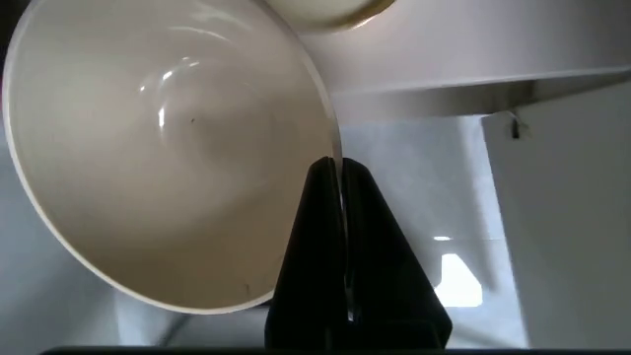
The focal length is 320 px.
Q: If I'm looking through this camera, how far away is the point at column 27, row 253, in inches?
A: 23.8
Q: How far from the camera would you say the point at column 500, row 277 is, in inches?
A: 27.5
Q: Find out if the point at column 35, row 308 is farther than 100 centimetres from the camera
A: Nope
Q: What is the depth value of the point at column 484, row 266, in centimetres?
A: 69.9
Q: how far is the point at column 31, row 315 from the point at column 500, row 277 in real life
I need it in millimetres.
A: 950
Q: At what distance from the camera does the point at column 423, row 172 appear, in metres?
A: 0.673
